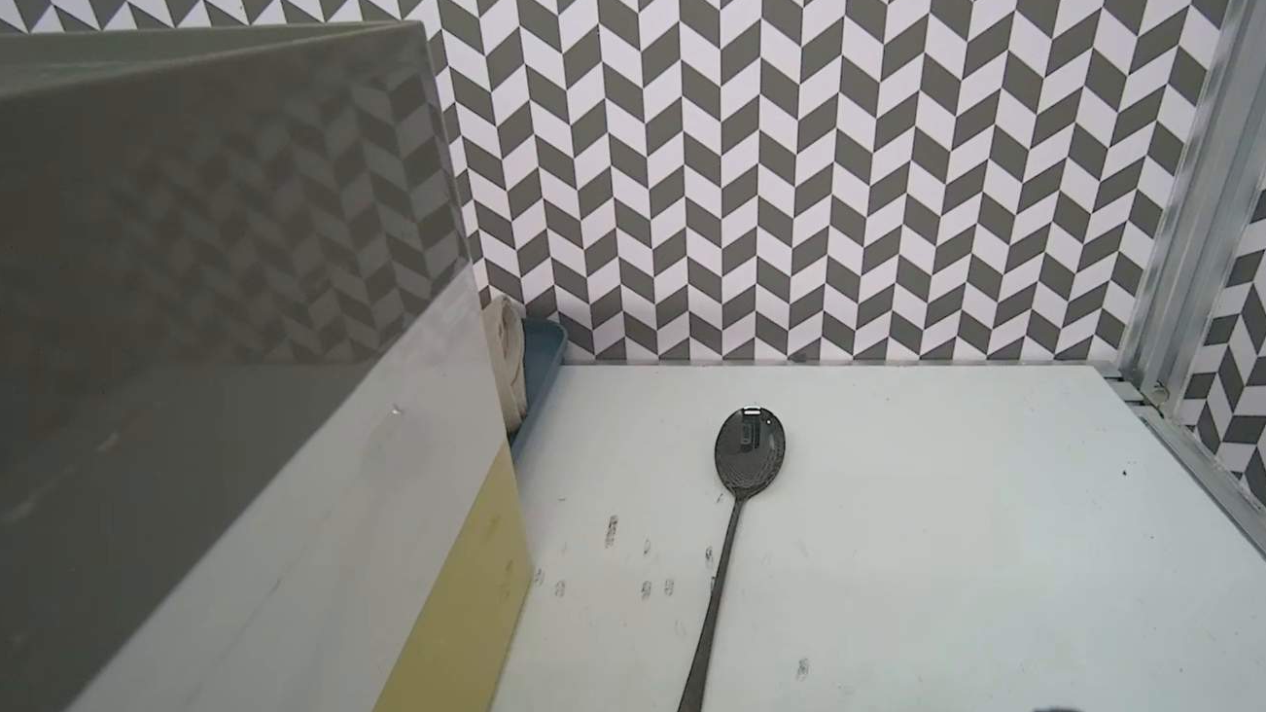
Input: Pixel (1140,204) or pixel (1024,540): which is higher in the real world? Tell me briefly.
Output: It's pixel (1140,204).
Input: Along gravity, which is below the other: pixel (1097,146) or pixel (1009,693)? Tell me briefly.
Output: It's pixel (1009,693).
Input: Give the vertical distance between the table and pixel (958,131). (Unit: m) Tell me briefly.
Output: It's 0.175 metres up.
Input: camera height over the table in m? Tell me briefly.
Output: It's 0.260 metres up.
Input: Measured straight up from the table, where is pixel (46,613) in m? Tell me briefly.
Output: Its height is 0.186 metres.
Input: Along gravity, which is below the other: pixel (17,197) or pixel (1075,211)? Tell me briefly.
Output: Pixel (1075,211) is lower.
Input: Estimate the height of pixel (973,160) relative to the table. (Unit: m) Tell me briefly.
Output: It's 0.156 metres up.
